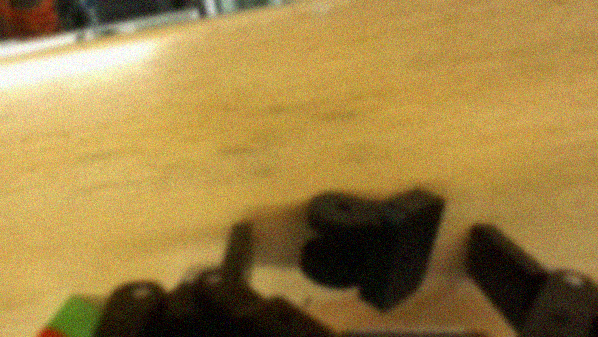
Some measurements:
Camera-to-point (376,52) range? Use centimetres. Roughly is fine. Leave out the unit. 14
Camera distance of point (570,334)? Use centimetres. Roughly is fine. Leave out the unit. 9
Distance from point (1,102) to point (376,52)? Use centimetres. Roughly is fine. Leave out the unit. 13
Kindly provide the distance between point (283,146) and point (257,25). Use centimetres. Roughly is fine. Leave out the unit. 4
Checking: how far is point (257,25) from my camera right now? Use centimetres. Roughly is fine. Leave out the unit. 13
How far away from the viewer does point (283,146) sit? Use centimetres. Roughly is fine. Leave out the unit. 15
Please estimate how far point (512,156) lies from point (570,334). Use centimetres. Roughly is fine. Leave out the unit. 7
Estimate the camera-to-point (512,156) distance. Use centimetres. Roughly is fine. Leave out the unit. 15
